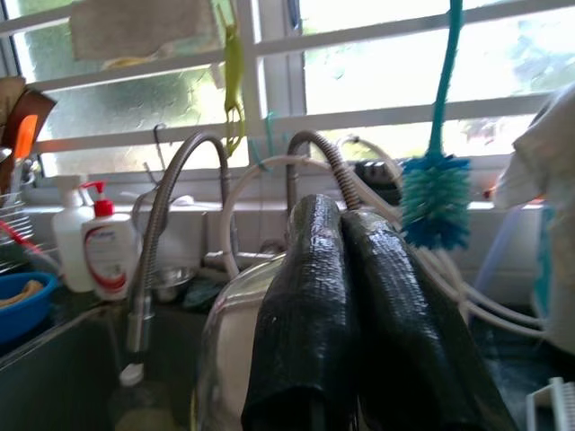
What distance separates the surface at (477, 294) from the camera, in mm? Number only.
389
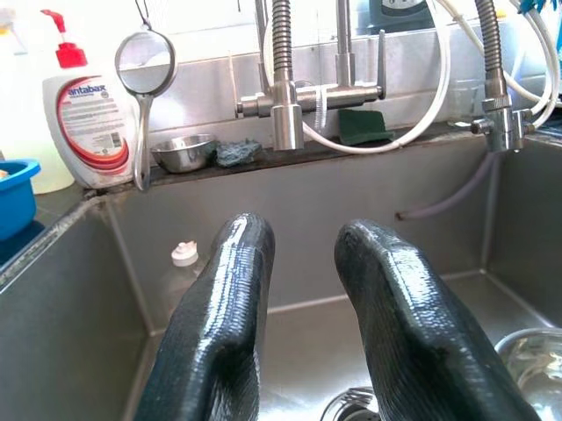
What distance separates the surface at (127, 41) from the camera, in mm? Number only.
422
